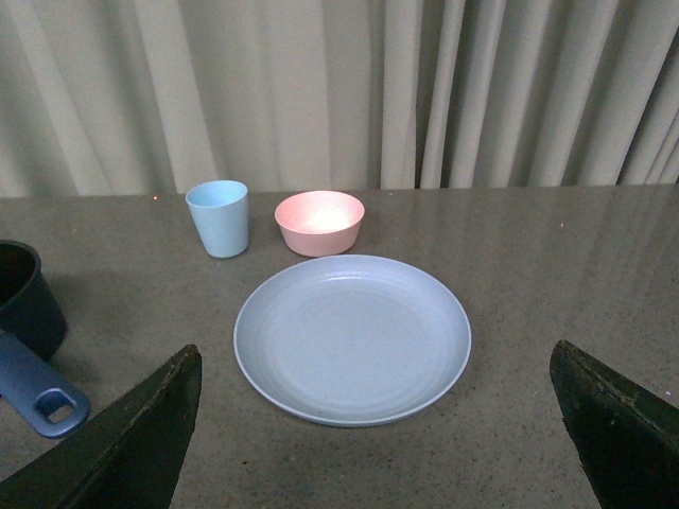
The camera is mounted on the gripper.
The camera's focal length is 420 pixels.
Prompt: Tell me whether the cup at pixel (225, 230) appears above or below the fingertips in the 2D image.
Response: Above.

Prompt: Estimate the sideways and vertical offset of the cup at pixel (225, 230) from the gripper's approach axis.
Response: Left: 149 mm and down: 159 mm.

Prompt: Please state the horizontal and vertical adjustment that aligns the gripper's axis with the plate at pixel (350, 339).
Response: Right: 2 mm and down: 204 mm.

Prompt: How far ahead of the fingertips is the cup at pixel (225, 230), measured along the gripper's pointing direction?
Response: About 389 mm.

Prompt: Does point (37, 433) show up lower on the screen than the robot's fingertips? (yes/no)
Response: Yes.

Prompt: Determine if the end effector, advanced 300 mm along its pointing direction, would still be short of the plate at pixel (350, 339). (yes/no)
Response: No.

